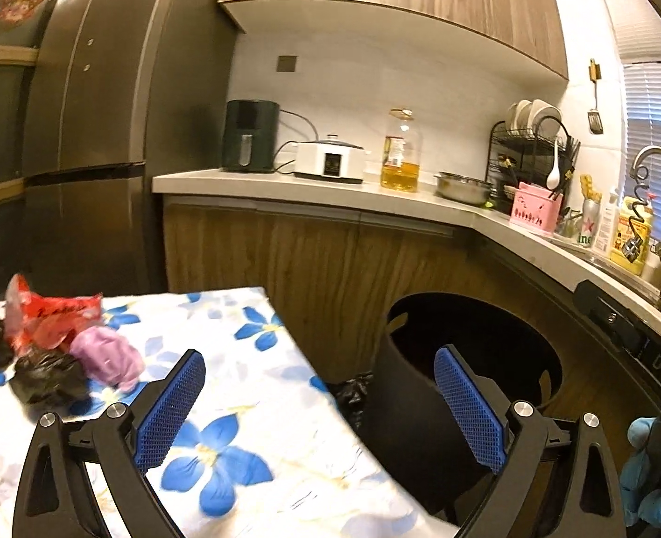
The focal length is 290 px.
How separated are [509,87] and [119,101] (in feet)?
5.583

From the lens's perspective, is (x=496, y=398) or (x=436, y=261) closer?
(x=496, y=398)

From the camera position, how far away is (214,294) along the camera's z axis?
458mm

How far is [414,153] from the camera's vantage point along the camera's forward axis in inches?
40.80

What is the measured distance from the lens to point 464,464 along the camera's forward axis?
19.7 cm

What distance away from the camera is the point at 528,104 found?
0.825 m

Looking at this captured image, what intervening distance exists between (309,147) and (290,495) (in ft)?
3.260

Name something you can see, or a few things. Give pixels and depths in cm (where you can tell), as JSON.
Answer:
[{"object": "table", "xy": [276, 442], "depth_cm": 21.2}, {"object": "pink wad", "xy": [105, 358], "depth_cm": 20.0}, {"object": "red wrapper", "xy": [50, 318]}]

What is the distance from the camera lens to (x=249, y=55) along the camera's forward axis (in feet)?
3.450

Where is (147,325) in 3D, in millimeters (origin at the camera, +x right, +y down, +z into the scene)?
(-254, 77, 331)

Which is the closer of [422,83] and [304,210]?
[304,210]

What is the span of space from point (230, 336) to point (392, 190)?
2.718 ft

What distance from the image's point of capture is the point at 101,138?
555 millimetres

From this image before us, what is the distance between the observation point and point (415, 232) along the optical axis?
31.41 inches

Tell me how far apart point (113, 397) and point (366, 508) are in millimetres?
249

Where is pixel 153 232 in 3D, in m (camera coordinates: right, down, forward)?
(-0.558, -0.119, 0.773)

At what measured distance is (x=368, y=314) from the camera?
0.894 m

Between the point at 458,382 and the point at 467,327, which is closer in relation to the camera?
the point at 458,382
